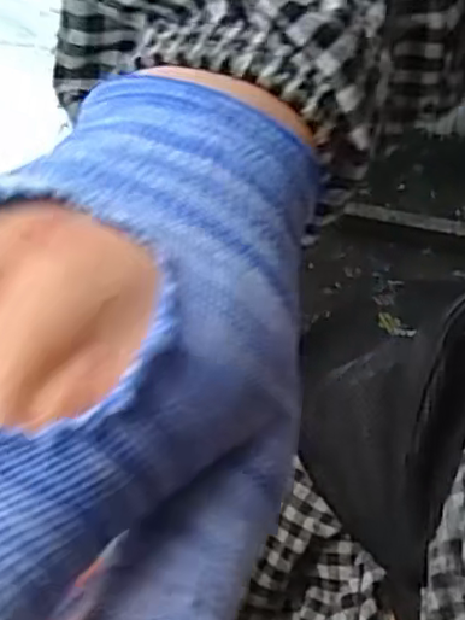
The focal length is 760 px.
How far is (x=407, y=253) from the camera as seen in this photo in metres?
1.323

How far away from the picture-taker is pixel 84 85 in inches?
9.43

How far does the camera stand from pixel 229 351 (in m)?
0.130

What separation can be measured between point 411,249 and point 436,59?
107.5 centimetres

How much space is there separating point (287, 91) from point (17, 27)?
1.496ft

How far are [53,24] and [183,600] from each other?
1.796 ft

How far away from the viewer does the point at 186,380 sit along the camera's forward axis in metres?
0.122

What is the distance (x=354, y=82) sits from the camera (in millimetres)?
191

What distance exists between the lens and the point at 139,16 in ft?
0.710

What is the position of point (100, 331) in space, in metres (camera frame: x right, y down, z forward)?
(-0.021, 0.003, 0.122)

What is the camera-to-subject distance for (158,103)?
0.571 ft

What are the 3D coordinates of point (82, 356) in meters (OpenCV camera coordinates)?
(-0.024, 0.007, 0.118)

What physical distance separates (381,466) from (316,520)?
64 millimetres

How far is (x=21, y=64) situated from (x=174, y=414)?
49.7cm

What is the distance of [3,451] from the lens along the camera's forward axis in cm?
10.7

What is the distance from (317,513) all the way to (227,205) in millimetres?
393

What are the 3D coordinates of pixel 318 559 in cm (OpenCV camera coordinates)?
(5.4, 16.1, 51.8)

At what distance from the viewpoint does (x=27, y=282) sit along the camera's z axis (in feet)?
0.406
